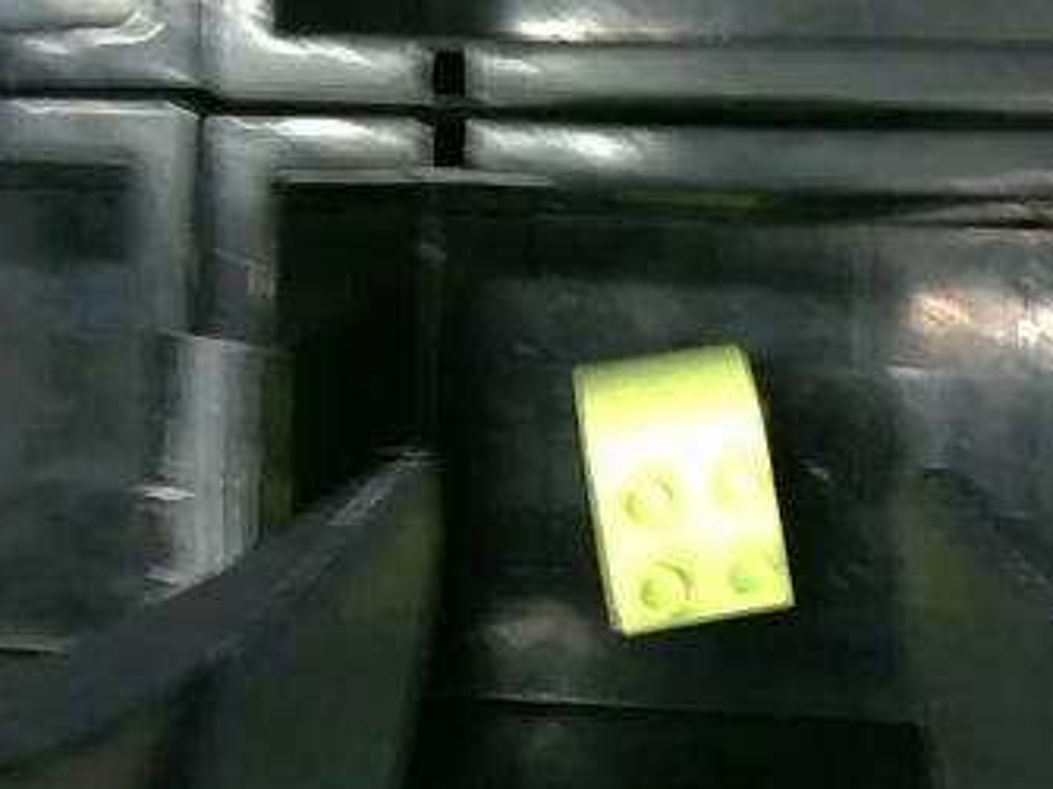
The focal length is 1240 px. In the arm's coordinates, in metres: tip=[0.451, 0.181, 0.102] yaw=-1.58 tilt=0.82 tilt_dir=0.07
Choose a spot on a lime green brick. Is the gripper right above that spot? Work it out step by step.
Lime green brick: at (677, 451)
Where the gripper would land: (701, 423)
Offset right in the image ≈ -0.005 m
Offset up in the image ≈ -0.005 m
Image right, in the arm's axes = (cos(yaw), sin(yaw)) = (cos(-1.58), sin(-1.58)) = (-0.009, -1.000)
Image up, in the arm's axes = (-sin(yaw), cos(yaw)) = (1.000, -0.009)
Move = offset right · image right + offset up · image up = -0.005 · (-0.009, -1.000) + (-0.005) · (1.000, -0.009) = (-0.005, 0.005) m
Target = tip + move = (0.451, 0.181) + (-0.005, 0.005) = (0.446, 0.186) m
Length of the move = √((-0.005)² + 0.005²) = 0.007 m
Lined up (within 0.02 m)? 0.007 < 0.02, so yes
